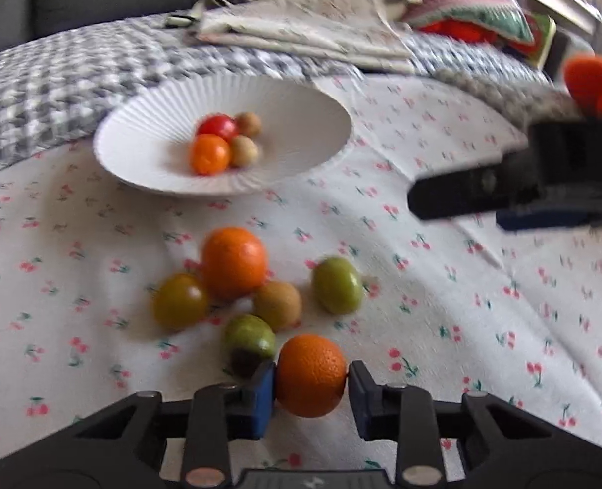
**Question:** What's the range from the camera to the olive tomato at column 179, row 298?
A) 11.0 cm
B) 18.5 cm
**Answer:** B)

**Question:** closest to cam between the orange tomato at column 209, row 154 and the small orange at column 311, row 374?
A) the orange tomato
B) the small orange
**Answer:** B)

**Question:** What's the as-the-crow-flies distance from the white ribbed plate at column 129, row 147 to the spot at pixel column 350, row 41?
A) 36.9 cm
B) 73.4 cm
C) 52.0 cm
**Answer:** A)

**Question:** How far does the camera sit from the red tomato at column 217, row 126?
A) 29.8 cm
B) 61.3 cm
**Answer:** A)

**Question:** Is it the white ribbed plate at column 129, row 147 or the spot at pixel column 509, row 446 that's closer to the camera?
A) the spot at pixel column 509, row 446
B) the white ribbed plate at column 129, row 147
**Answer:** A)

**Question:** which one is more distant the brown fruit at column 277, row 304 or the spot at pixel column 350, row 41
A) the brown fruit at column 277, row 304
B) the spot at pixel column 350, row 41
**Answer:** B)

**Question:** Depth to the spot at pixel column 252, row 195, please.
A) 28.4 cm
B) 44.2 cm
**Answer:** A)

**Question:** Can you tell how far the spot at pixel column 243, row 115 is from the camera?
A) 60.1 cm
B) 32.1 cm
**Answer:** B)

